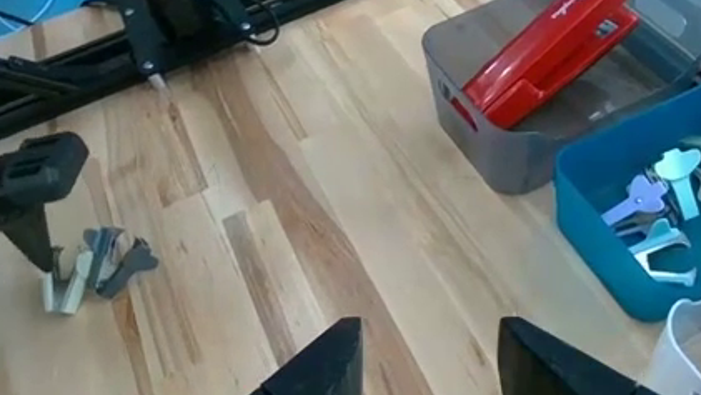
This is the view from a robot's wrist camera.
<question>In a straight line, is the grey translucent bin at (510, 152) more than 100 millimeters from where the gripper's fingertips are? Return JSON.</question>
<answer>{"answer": true}</answer>
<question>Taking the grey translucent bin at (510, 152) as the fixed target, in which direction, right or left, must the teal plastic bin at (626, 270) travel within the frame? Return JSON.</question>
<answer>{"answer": "left"}</answer>
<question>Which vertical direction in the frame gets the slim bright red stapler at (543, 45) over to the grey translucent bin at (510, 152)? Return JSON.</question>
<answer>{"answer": "down"}</answer>
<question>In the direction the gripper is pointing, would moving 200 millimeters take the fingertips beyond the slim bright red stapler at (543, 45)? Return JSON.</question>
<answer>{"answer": false}</answer>
